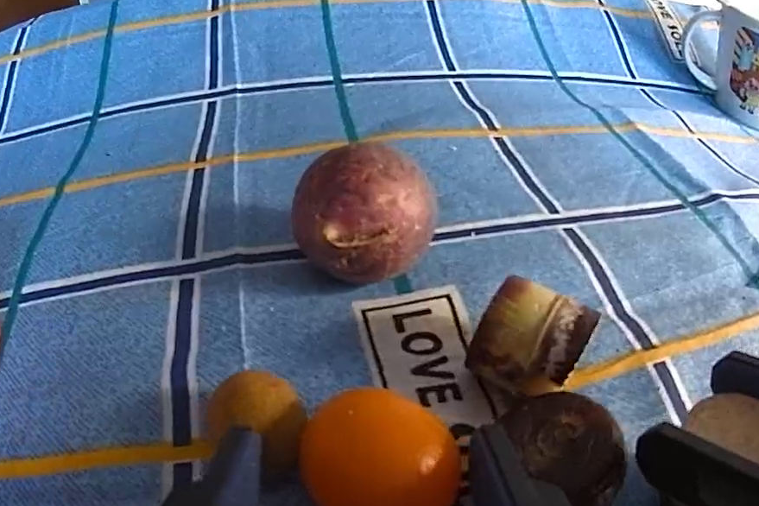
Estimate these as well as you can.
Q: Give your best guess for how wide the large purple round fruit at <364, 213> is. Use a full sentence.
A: A grasp on the large purple round fruit at <364, 213> requires a jaw opening of about 1.9 inches.
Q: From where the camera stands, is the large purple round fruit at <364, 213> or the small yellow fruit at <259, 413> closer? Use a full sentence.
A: Of the large purple round fruit at <364, 213> and the small yellow fruit at <259, 413>, the shallower in depth is the small yellow fruit.
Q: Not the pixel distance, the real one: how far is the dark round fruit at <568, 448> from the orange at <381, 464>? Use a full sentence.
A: The real-world distance between the dark round fruit at <568, 448> and the orange is approximately 1.8 inches.
